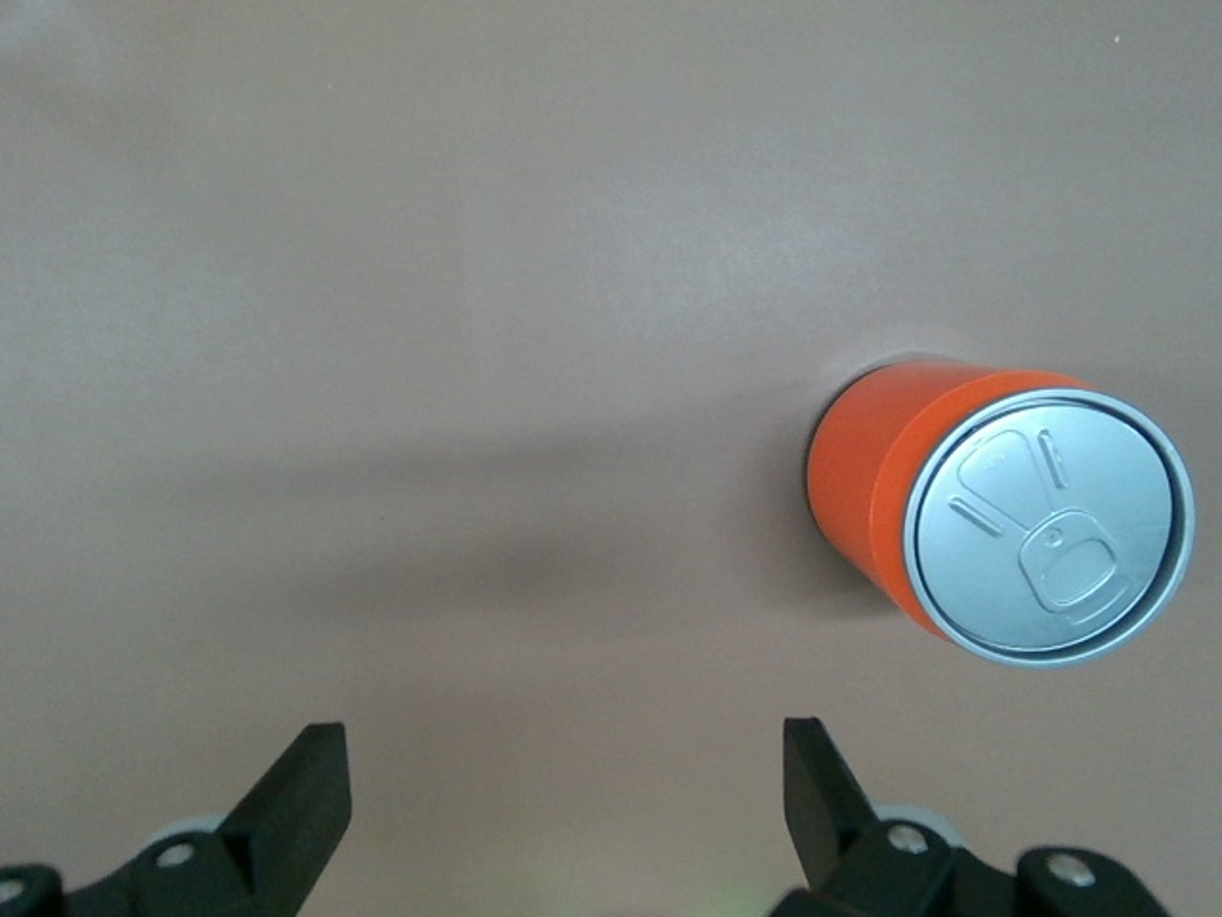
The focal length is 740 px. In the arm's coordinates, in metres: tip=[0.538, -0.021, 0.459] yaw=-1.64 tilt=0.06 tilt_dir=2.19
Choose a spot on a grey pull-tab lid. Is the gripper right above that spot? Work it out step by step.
Grey pull-tab lid: pixel (1051, 511)
Going straight down, the gripper lands at: (623, 448)
Gap right in the picture ≈ 0.250 m
Gap up in the picture ≈ -0.012 m
Picture right, in the arm's axes = (cos(yaw), sin(yaw)) = (cos(-1.64), sin(-1.64)) = (-0.069, -0.998)
Picture up, in the arm's axes = (-sin(yaw), cos(yaw)) = (0.998, -0.069)
Move = gap right * picture right + gap up * picture up = 0.250 * (-0.069, -0.998) + (-0.012) * (0.998, -0.069) = (-0.029, -0.249) m
Goal = tip + move = (0.538, -0.021) + (-0.029, -0.249) = (0.509, -0.270) m
Distance to move = sqrt((-0.029)^2 + (-0.249)^2) = 0.251 m
Lined up (within 0.02 m)? 0.251 >= 0.02, so no
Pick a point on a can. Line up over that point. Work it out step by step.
Can: pixel (1012, 501)
Going straight down, the gripper lands at: (623, 448)
Gap right in the picture ≈ 0.228 m
Gap up in the picture ≈ -0.005 m
Picture right, in the arm's axes = (cos(yaw), sin(yaw)) = (cos(-1.64), sin(-1.64)) = (-0.069, -0.998)
Picture up, in the arm's axes = (-sin(yaw), cos(yaw)) = (0.998, -0.069)
Move = gap right * picture right + gap up * picture up = 0.228 * (-0.069, -0.998) + (-0.005) * (0.998, -0.069) = (-0.021, -0.227) m
Goal = tip + move = (0.538, -0.021) + (-0.021, -0.227) = (0.517, -0.248) m
Distance to move = sqrt((-0.021)^2 + (-0.227)^2) = 0.228 m
Lined up already (within 0.02 m)? 0.228 >= 0.02, so no
